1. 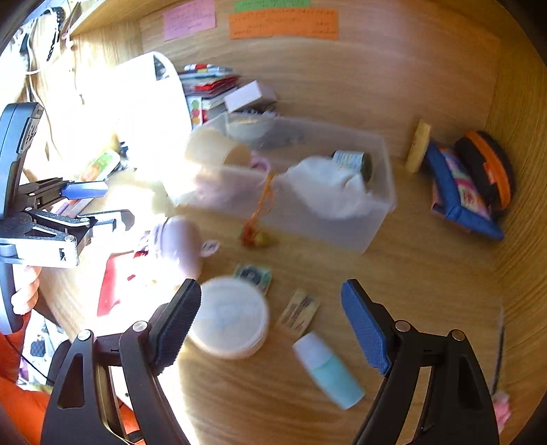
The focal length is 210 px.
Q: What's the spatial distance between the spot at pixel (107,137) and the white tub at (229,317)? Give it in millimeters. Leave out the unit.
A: 485
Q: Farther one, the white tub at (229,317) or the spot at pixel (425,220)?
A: spot at pixel (425,220)
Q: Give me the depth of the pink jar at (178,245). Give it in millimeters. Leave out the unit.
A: 159
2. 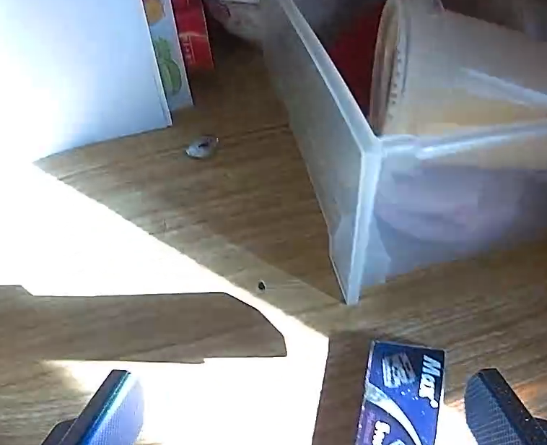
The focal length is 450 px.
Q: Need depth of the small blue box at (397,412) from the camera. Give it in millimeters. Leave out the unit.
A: 132
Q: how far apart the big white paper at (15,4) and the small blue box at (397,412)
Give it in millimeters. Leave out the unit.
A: 236
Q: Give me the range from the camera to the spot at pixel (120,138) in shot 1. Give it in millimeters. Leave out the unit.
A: 370
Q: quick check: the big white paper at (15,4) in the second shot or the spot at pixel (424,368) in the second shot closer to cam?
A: spot at pixel (424,368) in the second shot
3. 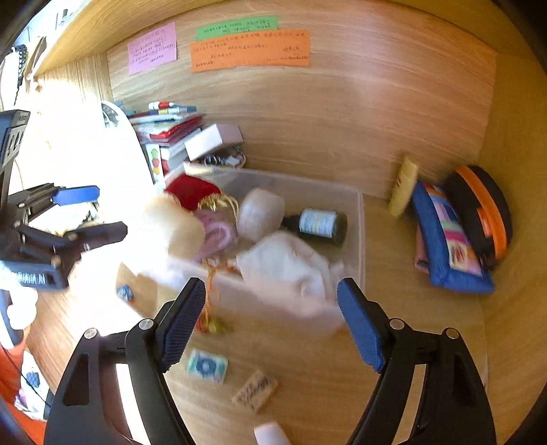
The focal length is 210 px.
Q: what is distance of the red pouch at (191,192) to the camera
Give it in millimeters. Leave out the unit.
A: 241
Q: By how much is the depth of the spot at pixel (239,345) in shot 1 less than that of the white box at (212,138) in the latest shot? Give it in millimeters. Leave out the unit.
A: 159
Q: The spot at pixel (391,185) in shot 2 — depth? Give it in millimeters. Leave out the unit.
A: 115
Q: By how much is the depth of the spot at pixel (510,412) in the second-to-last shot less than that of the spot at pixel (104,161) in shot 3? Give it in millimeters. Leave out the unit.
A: 210
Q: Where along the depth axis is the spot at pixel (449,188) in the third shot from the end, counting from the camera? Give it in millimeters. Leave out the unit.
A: 213
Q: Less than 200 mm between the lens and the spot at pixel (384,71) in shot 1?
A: No
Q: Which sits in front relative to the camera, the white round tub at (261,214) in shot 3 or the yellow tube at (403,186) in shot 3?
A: white round tub
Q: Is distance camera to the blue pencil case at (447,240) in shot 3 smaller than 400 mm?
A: Yes
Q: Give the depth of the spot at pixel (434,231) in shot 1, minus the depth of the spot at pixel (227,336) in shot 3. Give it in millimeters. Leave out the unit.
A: 51
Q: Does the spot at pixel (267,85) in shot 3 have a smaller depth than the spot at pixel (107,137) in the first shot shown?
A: Yes
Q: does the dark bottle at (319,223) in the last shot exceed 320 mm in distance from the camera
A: No
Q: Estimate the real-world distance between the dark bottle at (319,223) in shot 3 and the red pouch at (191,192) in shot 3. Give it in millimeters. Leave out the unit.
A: 157
